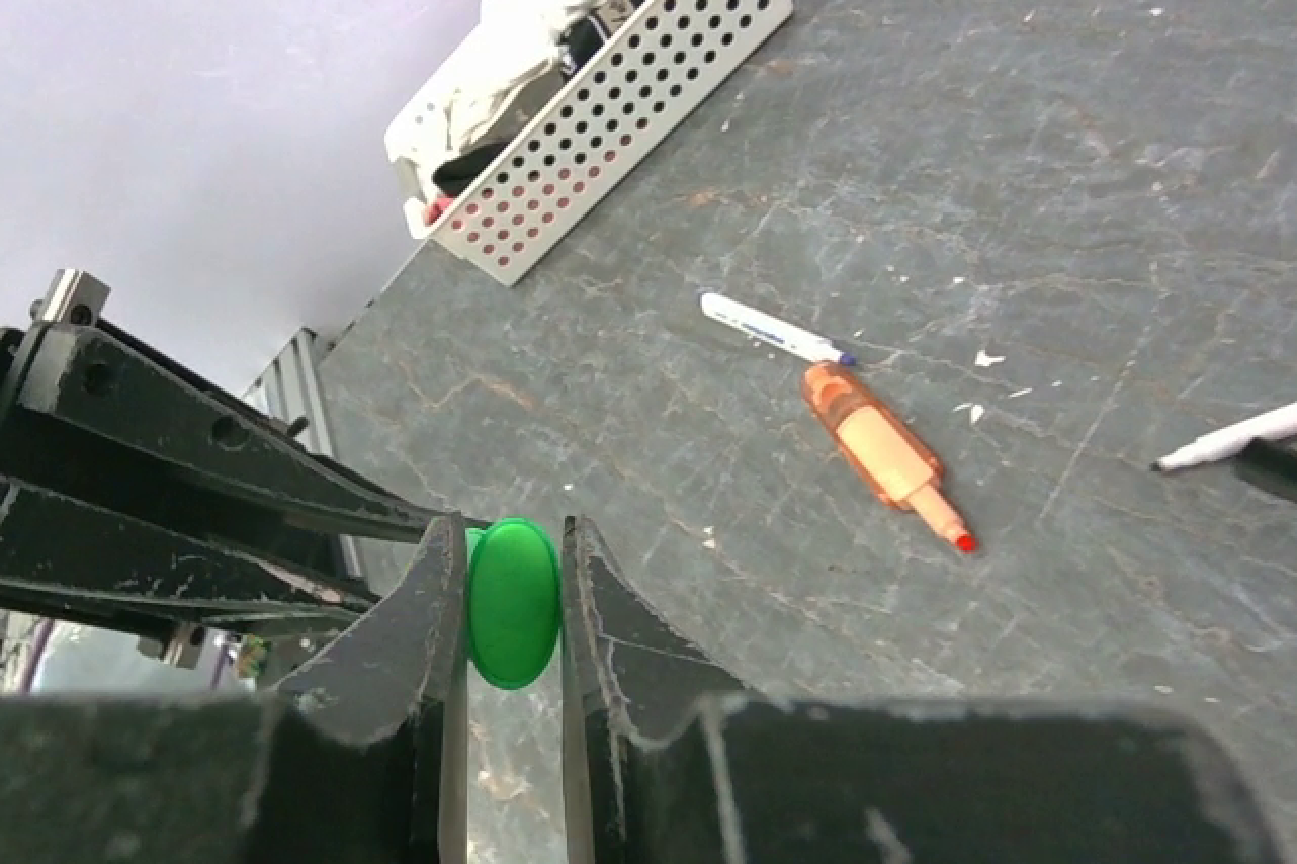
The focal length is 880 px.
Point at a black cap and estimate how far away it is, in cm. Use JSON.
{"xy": [1269, 464], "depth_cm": 26.7}
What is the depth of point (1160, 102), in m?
0.361
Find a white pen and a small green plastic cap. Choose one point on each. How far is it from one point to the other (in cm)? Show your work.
White pen: at (721, 310), depth: about 47.1 cm
Small green plastic cap: at (512, 555), depth: about 13.6 cm
Difference in the image plane: about 13.6 cm
Depth difference = 47.1 - 13.6 = 33.5 cm
Total distance = sqrt(difference in the image plane^2 + depth difference^2) = sqrt(13.6^2 + 33.5^2) = 36.2 cm
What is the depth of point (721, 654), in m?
0.383
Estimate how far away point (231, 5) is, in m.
0.707
